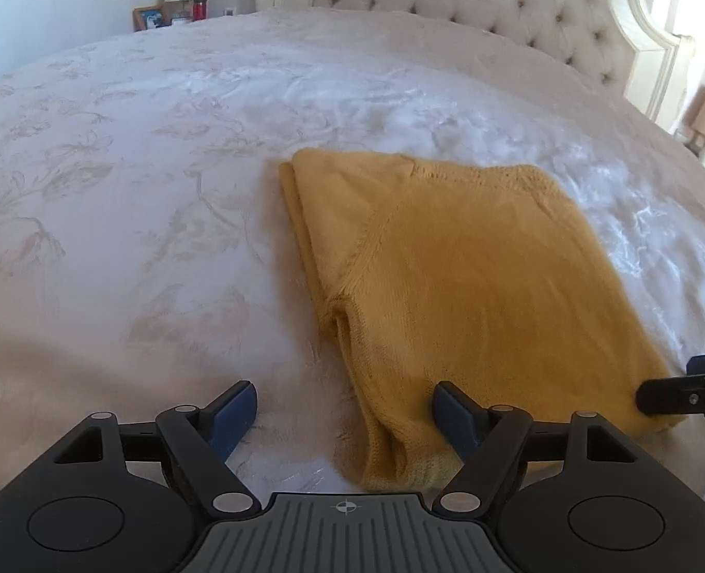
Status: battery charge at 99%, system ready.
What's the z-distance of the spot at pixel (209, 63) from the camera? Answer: 53.0 cm
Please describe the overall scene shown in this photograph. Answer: A folded mustard-yellow knit garment lies on a bed covered with a pale, shiny, floral-patterned bedspread. A cream tufted headboard is visible in the background. Black gripper parts with blue pads extend into view along the bottom and right edges.
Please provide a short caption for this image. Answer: A robotic gripper is positioned near a folded yellow knit garment on a bed.
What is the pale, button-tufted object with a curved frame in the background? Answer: A headboard
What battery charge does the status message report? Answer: 99%
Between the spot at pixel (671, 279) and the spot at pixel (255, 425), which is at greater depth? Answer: The spot at pixel (671, 279)
